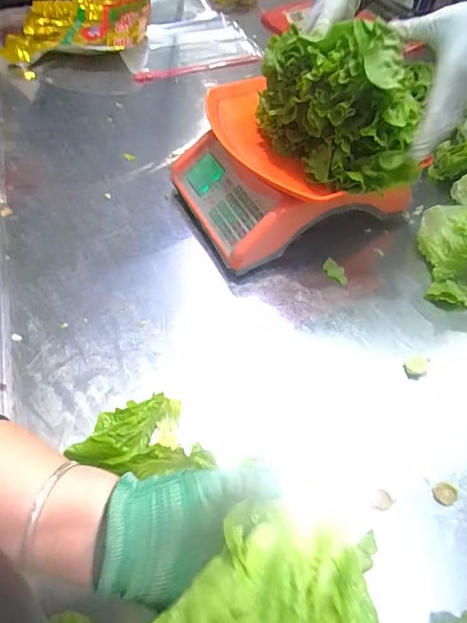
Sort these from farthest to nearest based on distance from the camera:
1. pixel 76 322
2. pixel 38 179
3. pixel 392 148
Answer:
pixel 38 179 → pixel 76 322 → pixel 392 148

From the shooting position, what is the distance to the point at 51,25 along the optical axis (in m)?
1.116

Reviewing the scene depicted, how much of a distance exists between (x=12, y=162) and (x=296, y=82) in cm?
54.3

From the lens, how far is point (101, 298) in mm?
565

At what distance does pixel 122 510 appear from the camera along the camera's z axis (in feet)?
0.808

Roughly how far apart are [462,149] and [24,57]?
94.6 centimetres

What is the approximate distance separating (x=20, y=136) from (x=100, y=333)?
1.709 feet

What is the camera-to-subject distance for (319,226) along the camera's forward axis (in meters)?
0.657

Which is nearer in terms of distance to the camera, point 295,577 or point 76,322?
point 295,577

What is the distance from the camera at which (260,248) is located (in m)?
0.545

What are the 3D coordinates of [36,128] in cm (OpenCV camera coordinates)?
(-38.7, -35.8, 82.8)

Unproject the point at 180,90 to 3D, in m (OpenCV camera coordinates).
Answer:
(-0.119, -0.500, 0.956)

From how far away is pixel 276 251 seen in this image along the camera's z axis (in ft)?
1.886

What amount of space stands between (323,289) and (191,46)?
860 mm

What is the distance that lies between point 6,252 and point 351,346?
0.499 meters

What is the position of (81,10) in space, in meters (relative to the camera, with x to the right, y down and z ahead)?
(-0.413, -0.821, 1.155)

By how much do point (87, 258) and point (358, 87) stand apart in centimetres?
41.5

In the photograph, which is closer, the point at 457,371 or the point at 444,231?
the point at 457,371

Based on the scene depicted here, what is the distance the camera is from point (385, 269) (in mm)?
600

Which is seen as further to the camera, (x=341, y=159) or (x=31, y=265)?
(x=31, y=265)

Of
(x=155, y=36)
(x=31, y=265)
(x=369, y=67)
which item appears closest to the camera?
(x=369, y=67)

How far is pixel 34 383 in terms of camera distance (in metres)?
0.479

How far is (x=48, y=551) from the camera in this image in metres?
0.243
